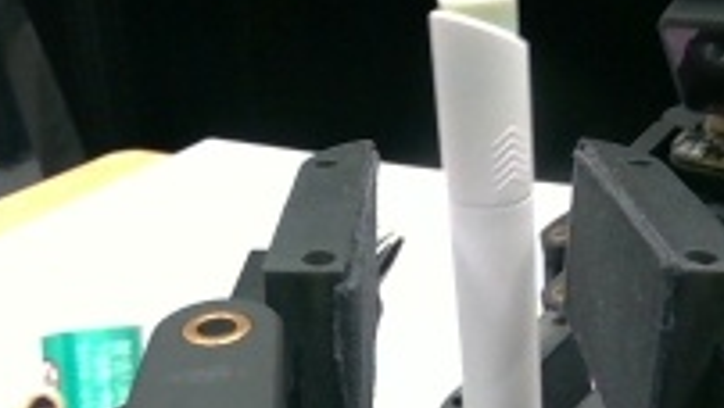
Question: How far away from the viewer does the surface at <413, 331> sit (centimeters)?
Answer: Its depth is about 38 cm.

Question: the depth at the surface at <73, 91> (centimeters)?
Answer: Roughly 151 cm from the viewpoint.

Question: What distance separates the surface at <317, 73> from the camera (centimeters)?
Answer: Its depth is about 121 cm.

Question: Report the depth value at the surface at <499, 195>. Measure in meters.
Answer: 0.11 m.

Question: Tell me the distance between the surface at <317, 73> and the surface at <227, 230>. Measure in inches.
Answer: approx 29 in

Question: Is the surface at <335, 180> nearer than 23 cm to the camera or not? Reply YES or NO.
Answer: YES

